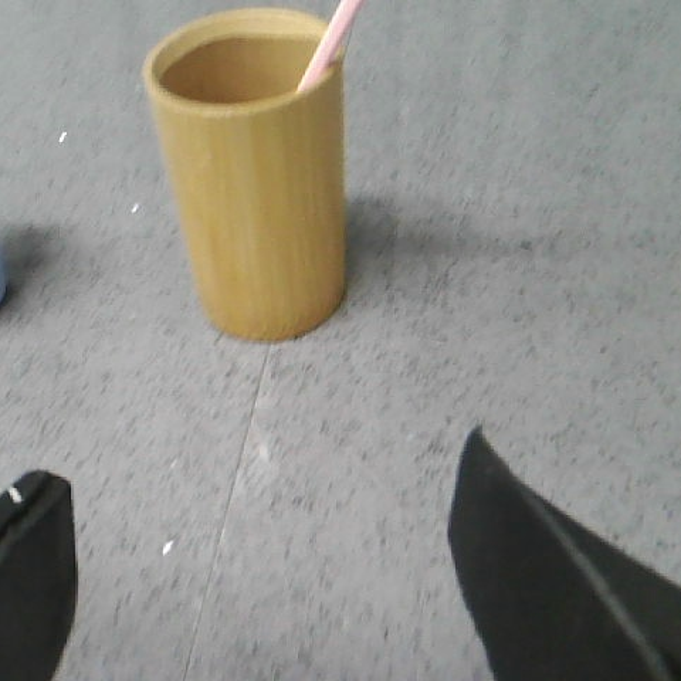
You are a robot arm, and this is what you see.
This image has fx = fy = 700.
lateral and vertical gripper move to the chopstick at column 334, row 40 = 29 millimetres to the right / 78 millimetres up
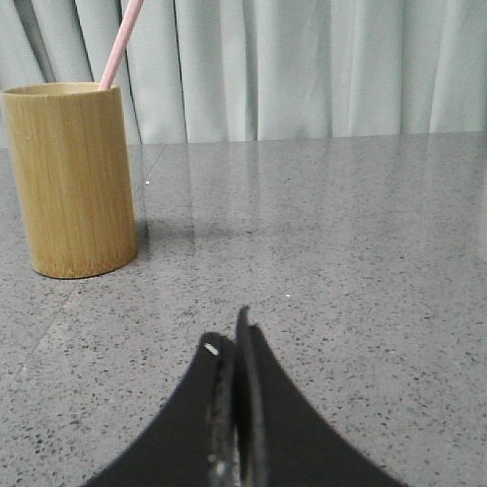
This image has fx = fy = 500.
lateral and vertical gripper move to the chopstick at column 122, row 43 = 70 millimetres to the left / 71 millimetres up
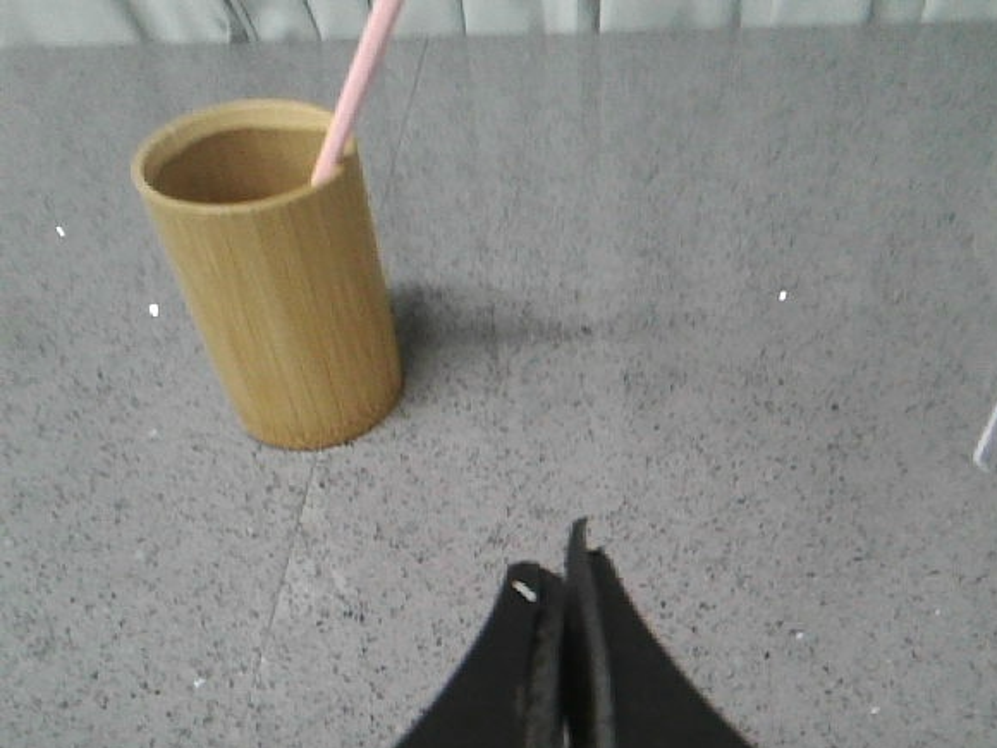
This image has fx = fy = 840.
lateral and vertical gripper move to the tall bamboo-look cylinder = 104 millimetres to the left / 2 millimetres up
